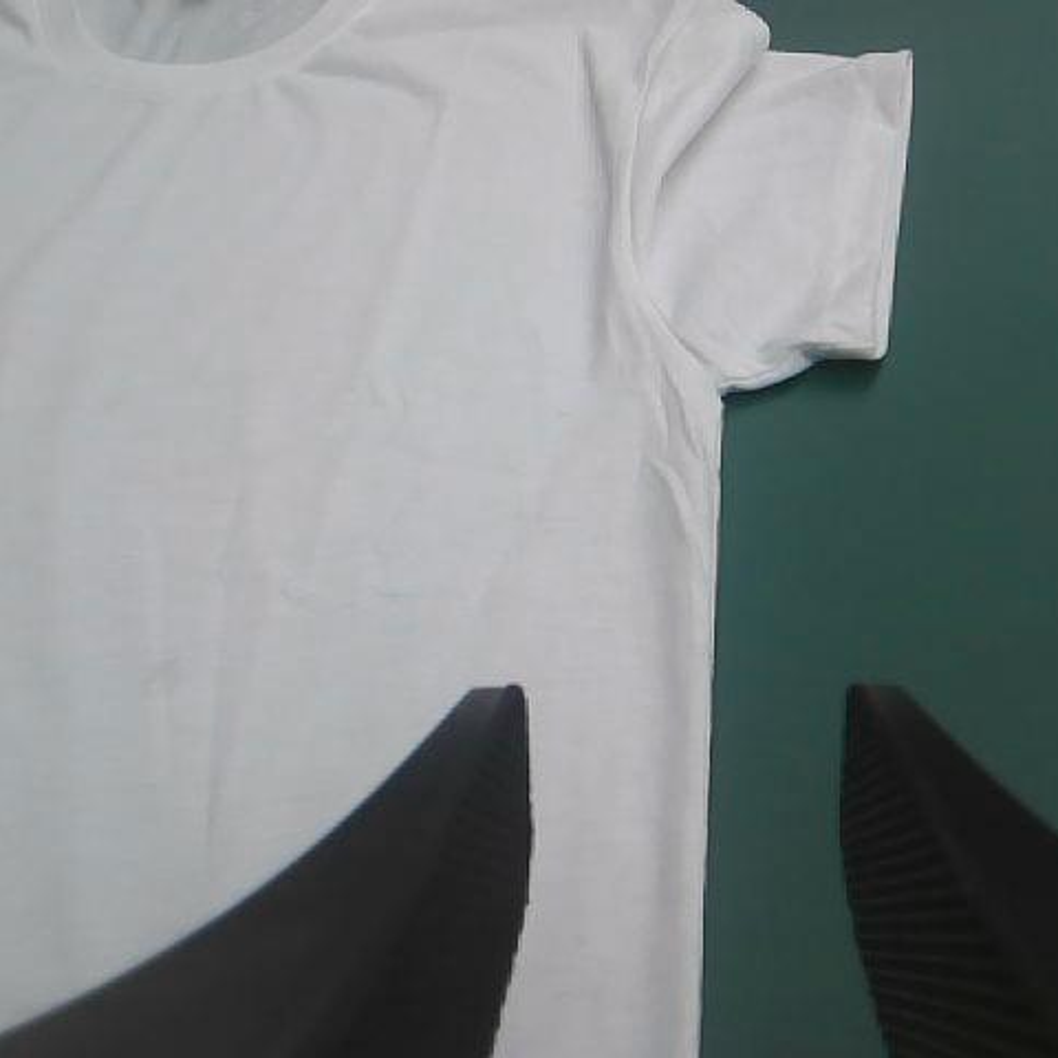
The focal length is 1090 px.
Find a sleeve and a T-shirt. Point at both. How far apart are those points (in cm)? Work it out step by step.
Sleeve: at (768, 153), depth: about 45.1 cm
T-shirt: at (371, 303), depth: about 40.5 cm
Difference across the image: about 16.6 cm
Depth difference = 45.1 - 40.5 = 4.6 cm
Total distance = sqrt(difference across the image^2 + depth difference^2) = sqrt(16.6^2 + 4.6^2) = 17.2 cm
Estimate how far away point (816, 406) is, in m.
0.389
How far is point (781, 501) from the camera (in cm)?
36.6
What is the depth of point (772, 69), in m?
0.484
